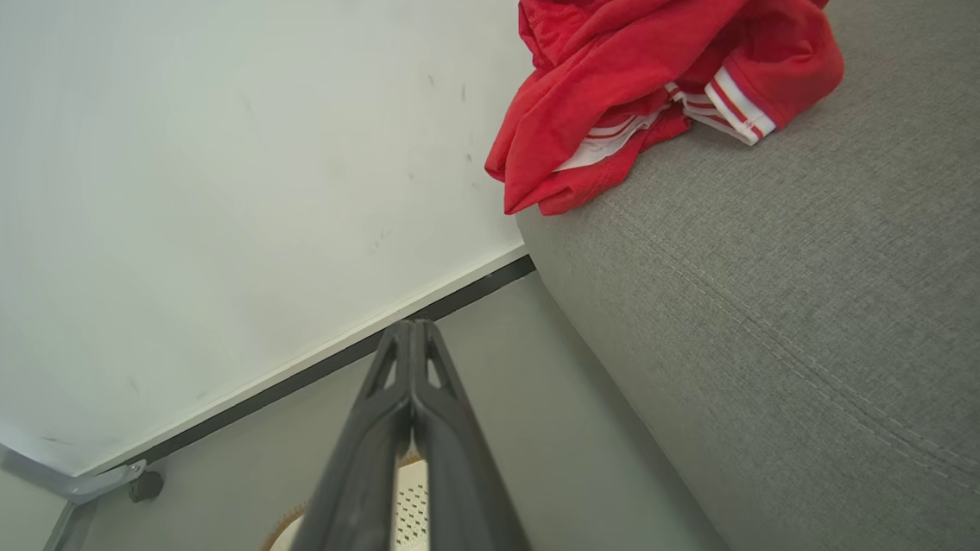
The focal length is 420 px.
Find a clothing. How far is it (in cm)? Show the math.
Pixel: (635, 75)
Endpoints: (514, 97), (825, 97)
Apparent size = 825 - 514 = 311 px
True size: about 19.9 cm
Depth = focal length * true size / apparent size = 420 * 19.9 / 311 = 26.9 cm
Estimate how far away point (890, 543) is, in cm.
15.7
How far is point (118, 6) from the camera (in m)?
0.475
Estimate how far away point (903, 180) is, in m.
0.184
